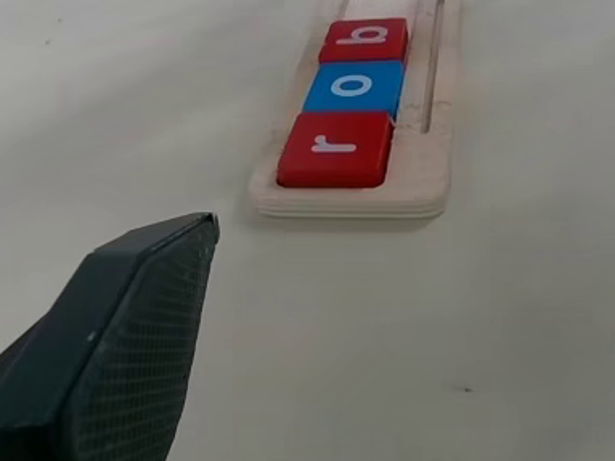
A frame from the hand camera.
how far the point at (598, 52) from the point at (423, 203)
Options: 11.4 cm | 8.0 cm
11.4 cm
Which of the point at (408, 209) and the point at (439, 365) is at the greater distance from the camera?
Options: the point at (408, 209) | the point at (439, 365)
the point at (408, 209)
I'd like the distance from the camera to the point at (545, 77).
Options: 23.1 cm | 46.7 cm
23.1 cm
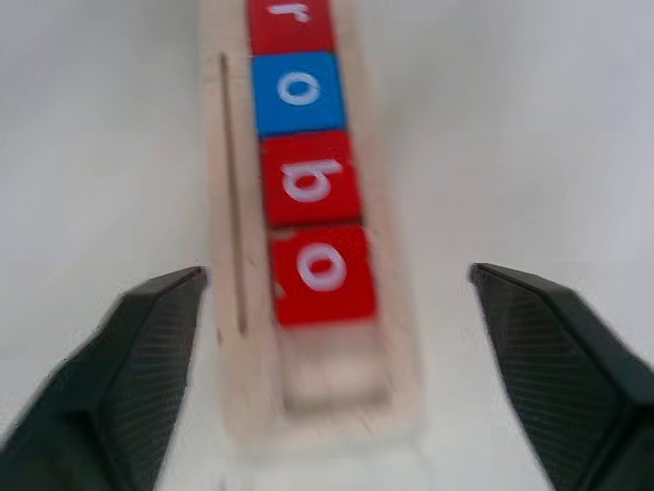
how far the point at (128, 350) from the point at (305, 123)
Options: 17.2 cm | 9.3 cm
9.3 cm
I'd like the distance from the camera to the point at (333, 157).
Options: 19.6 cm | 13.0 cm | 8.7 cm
13.0 cm
